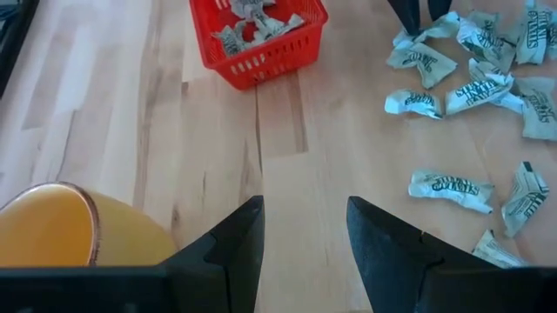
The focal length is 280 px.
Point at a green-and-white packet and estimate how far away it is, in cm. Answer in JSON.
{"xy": [531, 189], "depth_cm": 18.6}
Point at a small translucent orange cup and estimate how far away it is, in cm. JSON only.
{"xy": [68, 227], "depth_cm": 19.4}
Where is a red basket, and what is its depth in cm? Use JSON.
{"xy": [287, 52], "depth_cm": 25.5}
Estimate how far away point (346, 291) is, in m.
0.201
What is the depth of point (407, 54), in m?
0.260
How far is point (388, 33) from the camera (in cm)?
28.0
